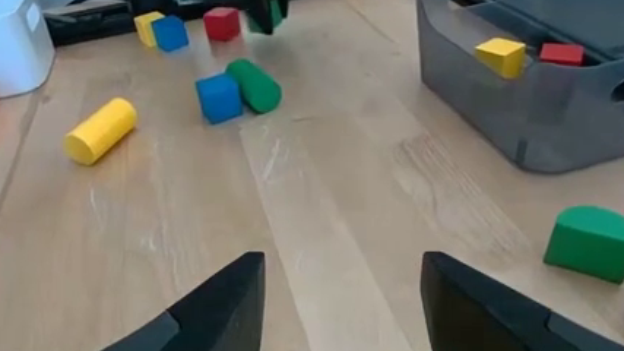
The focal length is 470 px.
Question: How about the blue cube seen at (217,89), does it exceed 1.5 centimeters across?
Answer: yes

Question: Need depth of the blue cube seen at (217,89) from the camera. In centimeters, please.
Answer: 40.3 centimeters

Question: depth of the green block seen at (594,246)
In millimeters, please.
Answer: 240 millimeters

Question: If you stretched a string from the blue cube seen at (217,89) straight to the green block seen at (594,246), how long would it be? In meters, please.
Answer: 0.297 meters

